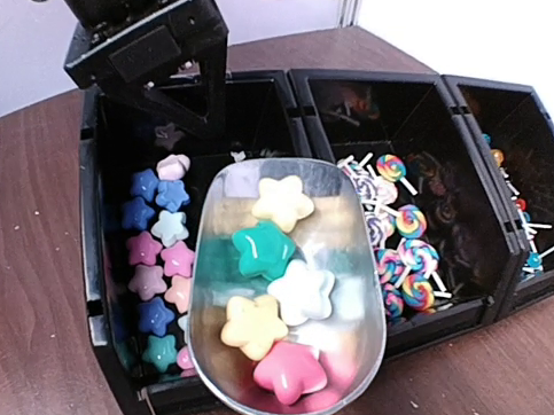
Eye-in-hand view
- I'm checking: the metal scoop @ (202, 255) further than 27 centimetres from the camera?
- No
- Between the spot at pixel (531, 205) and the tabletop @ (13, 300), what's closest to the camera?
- The tabletop @ (13, 300)
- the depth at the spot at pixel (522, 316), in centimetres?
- 27.1 centimetres
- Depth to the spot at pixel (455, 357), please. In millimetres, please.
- 245 millimetres
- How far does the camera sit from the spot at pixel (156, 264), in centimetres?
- 22.9 centimetres
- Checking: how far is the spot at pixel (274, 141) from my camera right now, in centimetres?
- 24.6 centimetres
